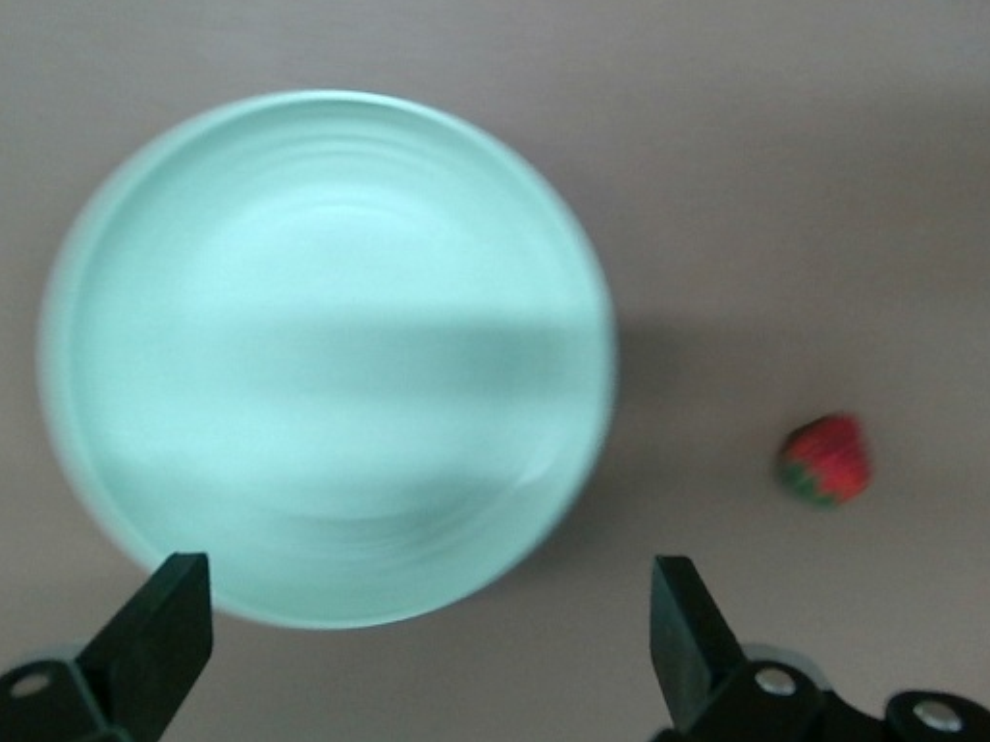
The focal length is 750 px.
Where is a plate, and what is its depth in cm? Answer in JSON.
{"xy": [166, 378], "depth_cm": 28.2}
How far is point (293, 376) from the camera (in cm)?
28.7
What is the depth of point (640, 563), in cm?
31.1
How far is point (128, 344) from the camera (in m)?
0.277
